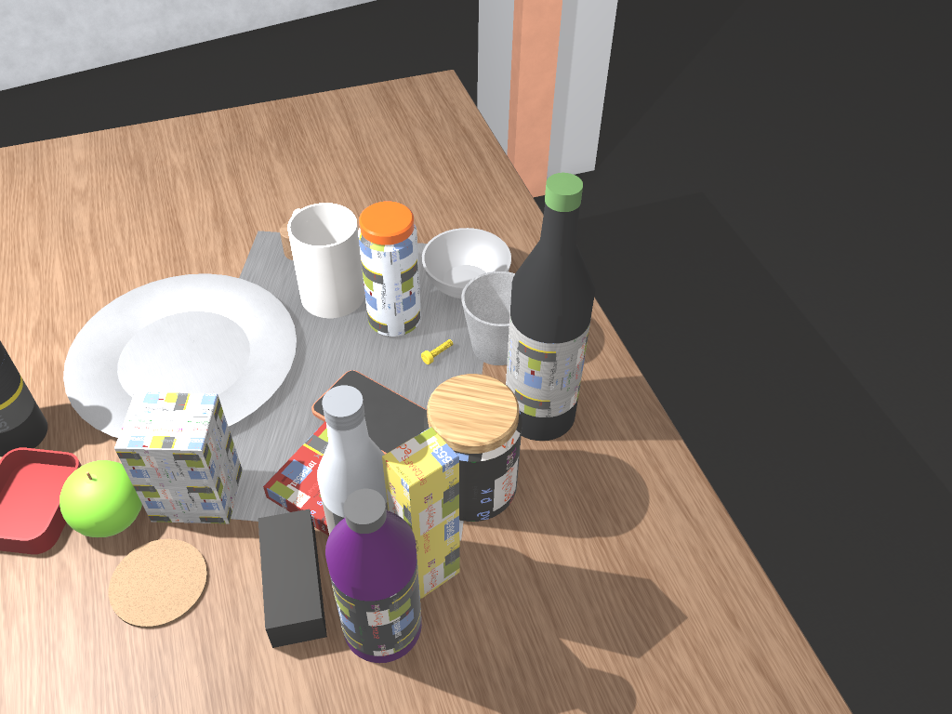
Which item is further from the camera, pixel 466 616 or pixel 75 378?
pixel 75 378

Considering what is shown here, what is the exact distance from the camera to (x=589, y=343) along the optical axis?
1.01m

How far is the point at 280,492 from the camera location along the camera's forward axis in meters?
0.84

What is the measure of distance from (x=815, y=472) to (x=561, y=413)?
1281 mm

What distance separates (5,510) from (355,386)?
0.36m

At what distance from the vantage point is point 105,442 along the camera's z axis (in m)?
0.91

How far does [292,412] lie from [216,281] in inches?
8.61

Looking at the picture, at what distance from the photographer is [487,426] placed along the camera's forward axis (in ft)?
2.53

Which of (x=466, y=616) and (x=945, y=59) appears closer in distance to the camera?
(x=466, y=616)

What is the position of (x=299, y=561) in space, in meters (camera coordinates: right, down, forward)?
(-0.156, 0.181, 0.779)

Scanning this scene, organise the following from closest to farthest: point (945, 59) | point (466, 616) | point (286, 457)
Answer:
point (466, 616), point (286, 457), point (945, 59)

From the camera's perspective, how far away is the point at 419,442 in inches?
26.91

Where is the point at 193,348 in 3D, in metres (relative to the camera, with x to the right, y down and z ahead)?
(-0.317, -0.010, 0.990)

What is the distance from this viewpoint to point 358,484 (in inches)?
27.36

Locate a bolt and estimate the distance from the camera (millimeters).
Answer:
(431, 354), 979 millimeters

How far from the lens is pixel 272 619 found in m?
0.74

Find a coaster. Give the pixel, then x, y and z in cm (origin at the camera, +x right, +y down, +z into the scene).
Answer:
[158,583], at (-28.8, 20.5, 80.0)

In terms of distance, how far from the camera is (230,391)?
0.95m

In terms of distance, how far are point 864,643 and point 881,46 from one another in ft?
7.75
